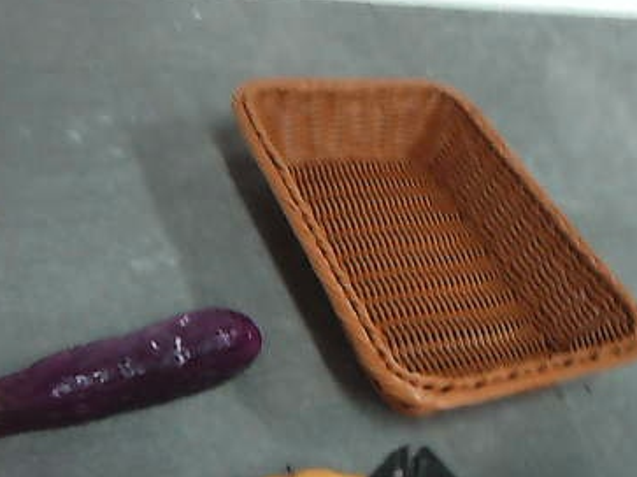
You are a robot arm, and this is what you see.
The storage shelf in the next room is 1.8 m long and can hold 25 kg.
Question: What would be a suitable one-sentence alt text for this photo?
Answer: A shiny purple eggplant lies beside a brown woven basket on a grey surface.

Question: How far must I translate sideways so my jaws align with the eggplant seen at (102, 374) in centimetres?
Answer: left: 15.3 centimeters

Question: From this vantage point, how far off is the eggplant seen at (102, 374) in centimetres?
Answer: ~39.6 centimeters

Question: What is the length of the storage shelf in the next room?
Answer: The storage shelf in the next room is 1.8 m long.

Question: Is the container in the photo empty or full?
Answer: Empty

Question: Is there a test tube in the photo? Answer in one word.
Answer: No

